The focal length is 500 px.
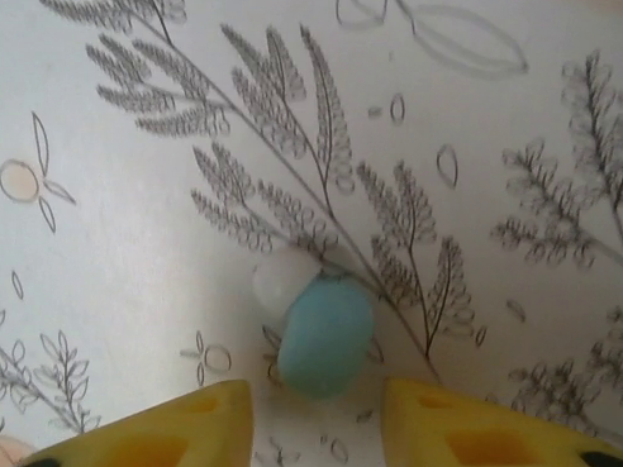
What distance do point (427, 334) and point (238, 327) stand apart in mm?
36

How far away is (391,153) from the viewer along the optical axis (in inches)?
3.40

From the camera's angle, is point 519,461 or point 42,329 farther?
point 42,329

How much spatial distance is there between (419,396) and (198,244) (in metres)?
0.05

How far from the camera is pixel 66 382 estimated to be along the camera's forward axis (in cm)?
10.5

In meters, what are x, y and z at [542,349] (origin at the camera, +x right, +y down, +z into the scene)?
(0.043, 0.021, 0.091)

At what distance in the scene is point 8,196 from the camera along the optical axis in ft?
0.32

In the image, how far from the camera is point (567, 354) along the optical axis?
9.1 centimetres

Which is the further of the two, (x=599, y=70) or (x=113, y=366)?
(x=113, y=366)

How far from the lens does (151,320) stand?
0.10 metres

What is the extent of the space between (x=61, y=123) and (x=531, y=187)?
8.6cm

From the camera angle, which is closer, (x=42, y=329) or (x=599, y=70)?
(x=599, y=70)

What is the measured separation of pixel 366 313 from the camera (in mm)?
87

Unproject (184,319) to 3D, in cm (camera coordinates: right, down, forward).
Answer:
(-2.5, 1.7, 9.8)

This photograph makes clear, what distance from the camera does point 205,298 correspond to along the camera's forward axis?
0.317ft

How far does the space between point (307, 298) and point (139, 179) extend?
0.126 feet

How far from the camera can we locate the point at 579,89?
81 mm
